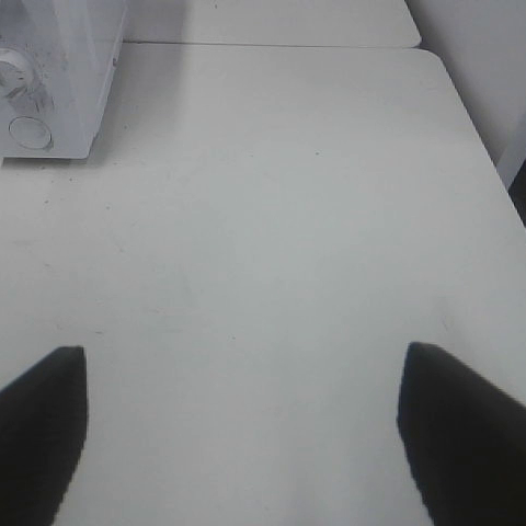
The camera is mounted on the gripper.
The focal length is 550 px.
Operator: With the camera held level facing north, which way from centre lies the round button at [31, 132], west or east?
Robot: West
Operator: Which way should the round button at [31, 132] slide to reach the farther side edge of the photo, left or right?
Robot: Right
